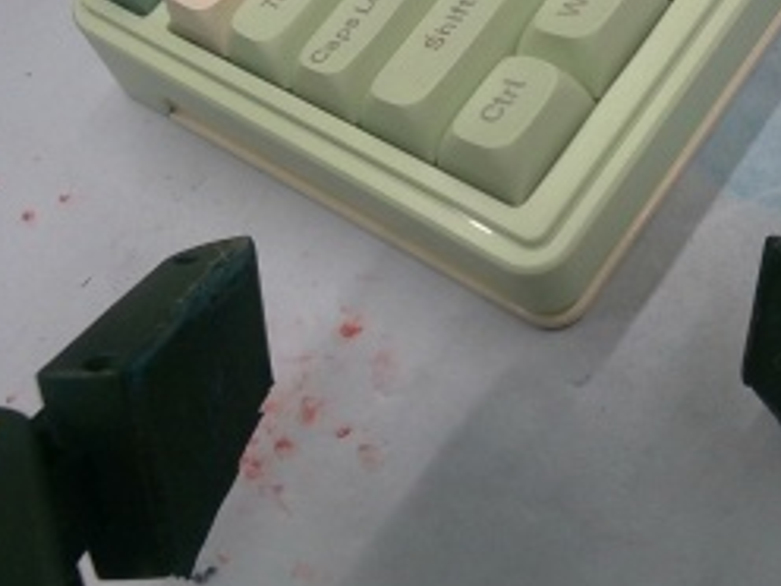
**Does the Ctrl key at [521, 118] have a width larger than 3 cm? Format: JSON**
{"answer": false}

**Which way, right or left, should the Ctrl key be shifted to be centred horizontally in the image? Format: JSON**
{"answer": "left"}

